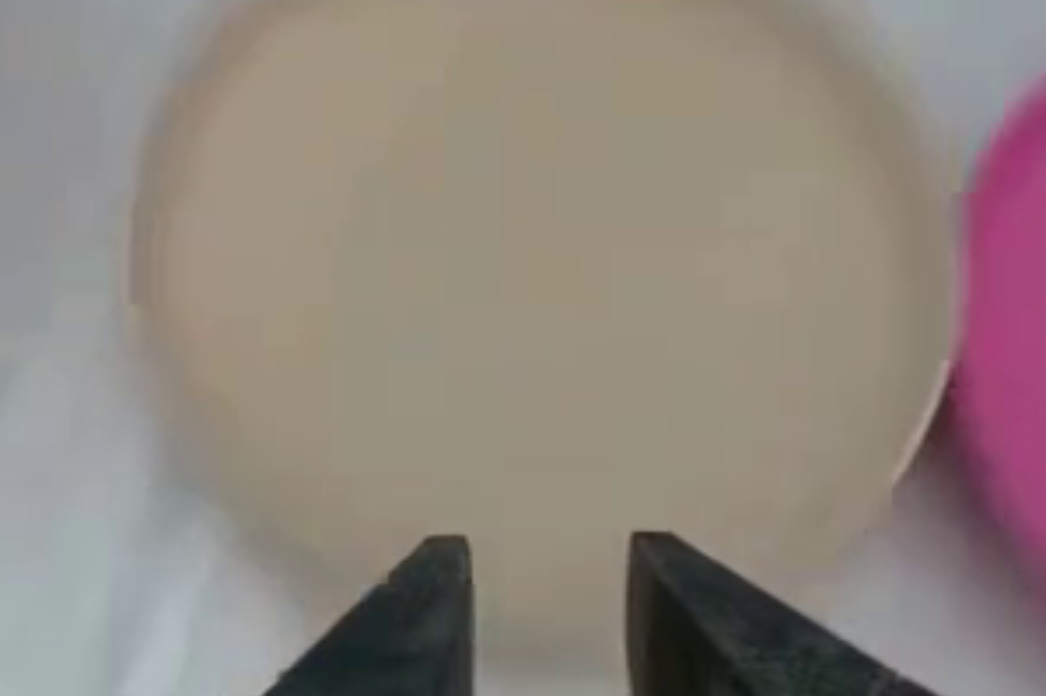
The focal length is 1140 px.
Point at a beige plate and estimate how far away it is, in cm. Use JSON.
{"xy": [550, 267], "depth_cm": 28.9}
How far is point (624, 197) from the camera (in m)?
0.296
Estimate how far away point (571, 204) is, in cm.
29.4
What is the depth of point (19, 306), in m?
0.280
